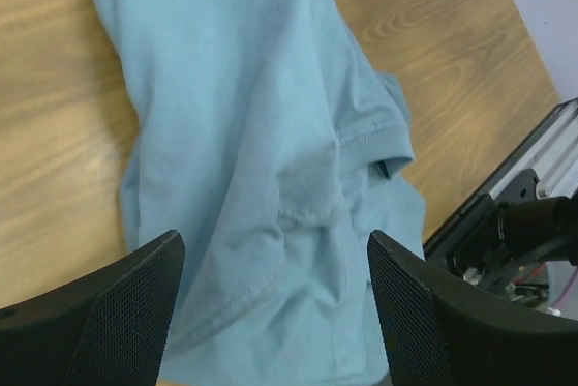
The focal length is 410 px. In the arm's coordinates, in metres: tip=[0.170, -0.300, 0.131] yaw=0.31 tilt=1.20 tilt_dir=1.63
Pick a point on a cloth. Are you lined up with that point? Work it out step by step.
Cloth: at (272, 149)
Spot straight below the gripper: (219, 253)
Error right in the image ≈ 0.017 m
Error up in the image ≈ 0.048 m
Image right, in the arm's axes = (cos(yaw), sin(yaw)) = (cos(0.31), sin(0.31)) = (0.952, 0.305)
Image up, in the arm's axes = (-sin(yaw), cos(yaw)) = (-0.305, 0.952)
Move = error right × image right + error up × image up = 0.017 × (0.952, 0.305) + 0.048 × (-0.305, 0.952) = (0.002, 0.051) m
Target = tip + move = (0.170, -0.300) + (0.002, 0.051) = (0.172, -0.249) m
Length of the move = √(0.002² + 0.051²) = 0.051 m
Lined up (within 0.02 m)? 0.051 ≥ 0.02, so no
